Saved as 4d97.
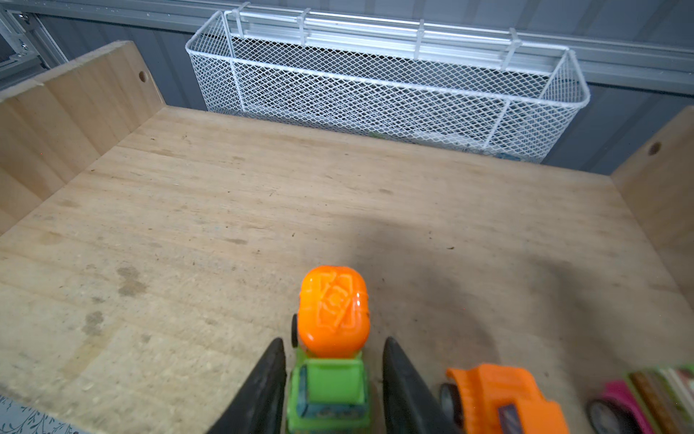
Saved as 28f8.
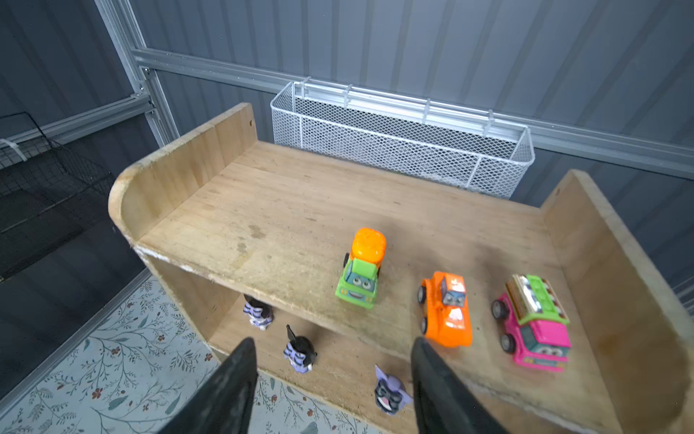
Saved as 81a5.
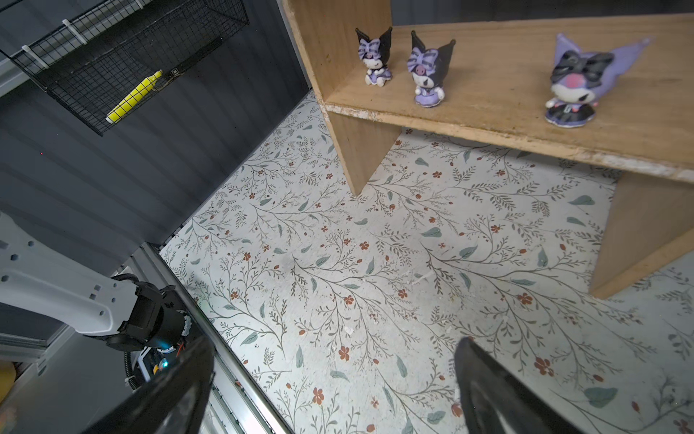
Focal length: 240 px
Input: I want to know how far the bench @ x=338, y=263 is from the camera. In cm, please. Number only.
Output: 44.9
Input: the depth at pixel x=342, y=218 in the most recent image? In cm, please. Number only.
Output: 50.1
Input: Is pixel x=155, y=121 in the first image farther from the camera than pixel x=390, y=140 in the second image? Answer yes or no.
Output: no
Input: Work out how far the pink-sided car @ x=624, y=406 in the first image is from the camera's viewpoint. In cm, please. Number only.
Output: 8.5
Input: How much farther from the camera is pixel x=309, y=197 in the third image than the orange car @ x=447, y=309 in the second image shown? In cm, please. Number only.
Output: 39.8
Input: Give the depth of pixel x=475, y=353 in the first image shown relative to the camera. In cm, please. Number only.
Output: 10.7
